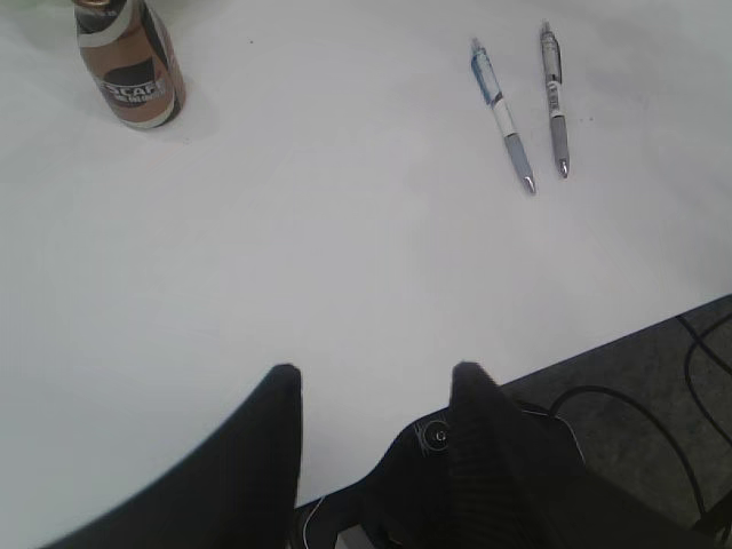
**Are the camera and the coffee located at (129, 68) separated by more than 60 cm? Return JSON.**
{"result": false}

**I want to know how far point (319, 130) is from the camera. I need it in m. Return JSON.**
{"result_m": 0.455}

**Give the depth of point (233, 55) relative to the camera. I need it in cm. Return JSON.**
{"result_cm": 45.8}

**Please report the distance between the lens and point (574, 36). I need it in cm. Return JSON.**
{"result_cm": 51.5}

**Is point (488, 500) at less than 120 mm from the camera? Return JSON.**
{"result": true}

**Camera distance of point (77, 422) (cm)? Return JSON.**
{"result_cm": 37.7}

